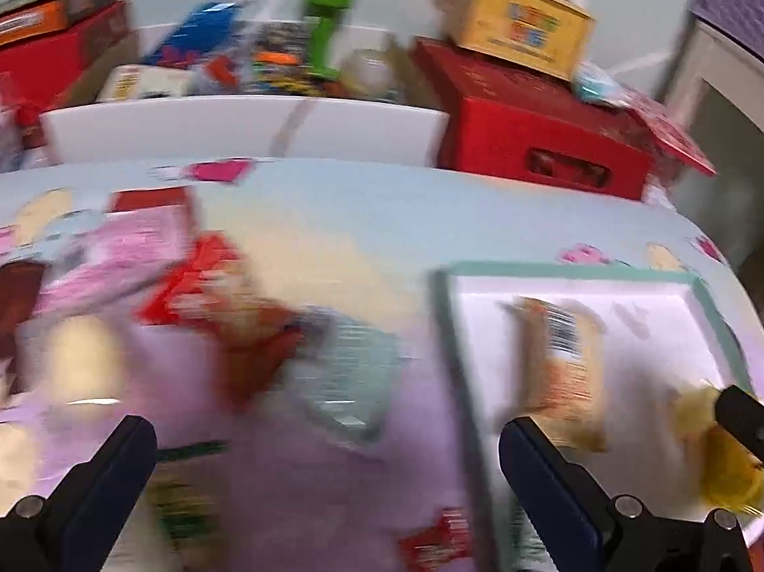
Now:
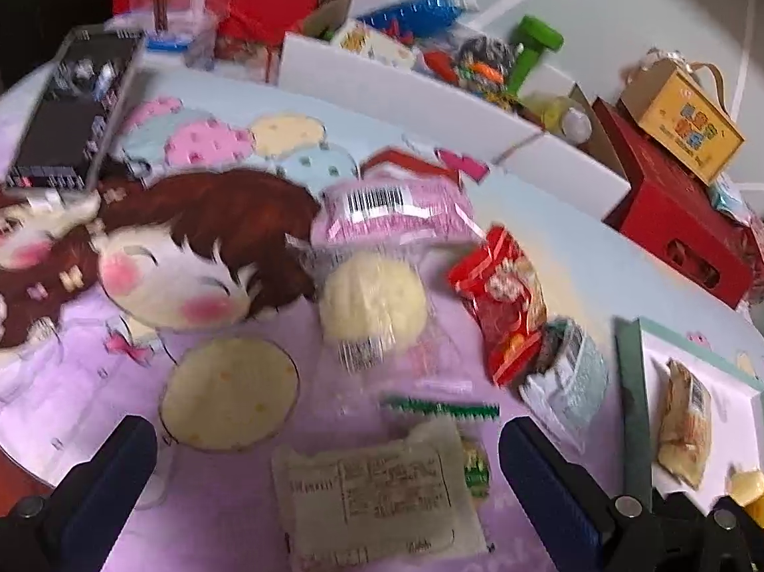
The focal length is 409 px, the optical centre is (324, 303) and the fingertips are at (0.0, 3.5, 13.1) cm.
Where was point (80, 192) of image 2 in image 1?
out of view
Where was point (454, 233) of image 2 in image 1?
[145, 264]
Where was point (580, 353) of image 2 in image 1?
[333, 344]
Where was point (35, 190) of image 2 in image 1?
out of view
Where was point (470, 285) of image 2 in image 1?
[164, 313]
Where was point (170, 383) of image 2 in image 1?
out of view
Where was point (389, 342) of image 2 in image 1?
[77, 403]
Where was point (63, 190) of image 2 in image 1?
out of view
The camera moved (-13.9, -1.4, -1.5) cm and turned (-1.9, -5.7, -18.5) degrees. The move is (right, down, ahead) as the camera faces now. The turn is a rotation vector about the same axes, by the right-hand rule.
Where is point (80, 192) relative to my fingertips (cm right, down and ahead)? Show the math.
In image 1: out of view, so can't triangulate
Estimated depth ≈ 22.5 cm
Right of the camera ≈ -15.9 cm
Down from the camera ≈ -7.2 cm
From the fingertips = (right, down, depth) − fingertips = (-15.9, -7.2, 22.5) − (0.0, 3.5, 13.1) = (-15.9, -10.7, 9.4) cm
Would the fingertips close on that exact spot? no
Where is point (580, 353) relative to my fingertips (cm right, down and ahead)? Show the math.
In image 1: (333, 344)
Lens distortion: too large to triangulate
Estimated depth ≈ 21.4 cm
Right of the camera ≈ 15.6 cm
Down from the camera ≈ 3.0 cm
From the fingertips = (right, down, depth) − fingertips = (15.6, 3.0, 21.4) − (0.0, 3.5, 13.1) = (15.6, -0.5, 8.3) cm
Would the fingertips close on that exact spot? no
